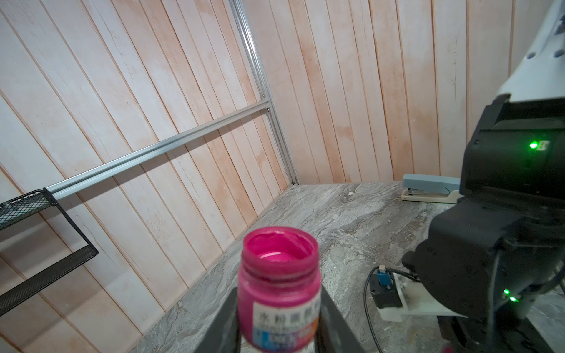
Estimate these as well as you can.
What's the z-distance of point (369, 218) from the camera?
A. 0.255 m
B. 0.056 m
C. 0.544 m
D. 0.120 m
C
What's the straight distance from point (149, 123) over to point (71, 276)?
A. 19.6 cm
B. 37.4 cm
B
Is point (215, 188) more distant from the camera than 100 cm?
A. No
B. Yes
A
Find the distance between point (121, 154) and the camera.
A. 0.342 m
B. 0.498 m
B
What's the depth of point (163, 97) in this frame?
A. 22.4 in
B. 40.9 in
A
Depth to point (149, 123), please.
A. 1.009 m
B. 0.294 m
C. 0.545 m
C
